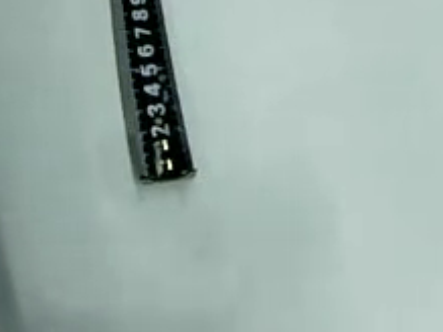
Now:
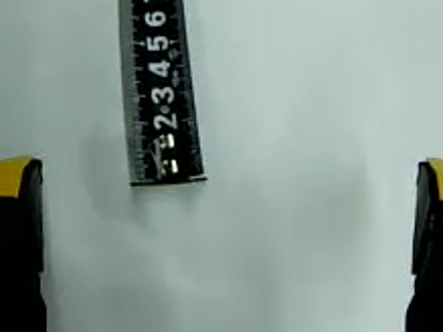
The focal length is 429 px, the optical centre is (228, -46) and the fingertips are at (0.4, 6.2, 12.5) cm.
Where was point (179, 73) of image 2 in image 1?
[168, 92]
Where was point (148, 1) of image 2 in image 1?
[139, 37]
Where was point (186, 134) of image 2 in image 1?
[178, 139]
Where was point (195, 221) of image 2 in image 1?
[188, 215]
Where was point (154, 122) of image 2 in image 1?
[151, 131]
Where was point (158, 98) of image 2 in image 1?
[153, 112]
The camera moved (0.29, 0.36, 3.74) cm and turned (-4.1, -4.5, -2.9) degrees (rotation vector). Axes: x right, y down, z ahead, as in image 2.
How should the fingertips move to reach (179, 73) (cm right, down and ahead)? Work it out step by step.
Match in image 1: (168, 92)
Lens distortion: too large to triangulate
Depth ~ 14.8 cm
Right of the camera = (x - centre x) * depth / focal length = (179 - 228) * 14.8 / 429 = -1.7 cm
Down from the camera = (y - centre y) * depth / focal length = (73 - (-46)) * 14.8 / 429 = 4.1 cm
From the fingertips = (right, down, depth) - fingertips = (-1.7, 4.1, 14.8) - (0.4, 6.2, 12.5) = (-2.1, -2.1, 2.3) cm
Between the fingers? no
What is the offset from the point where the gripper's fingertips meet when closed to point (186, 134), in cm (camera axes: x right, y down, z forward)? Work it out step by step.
Match in image 1: (178, 139)
Lens distortion: too large to triangulate
Depth ~ 13.7 cm
Right of the camera ~ -1.4 cm
Down from the camera ~ 6.1 cm
From the fingertips = (right, down, depth) - fingertips = (-1.4, 6.1, 13.7) - (0.4, 6.2, 12.5) = (-1.8, -0.1, 1.2) cm
Between the fingers? maybe
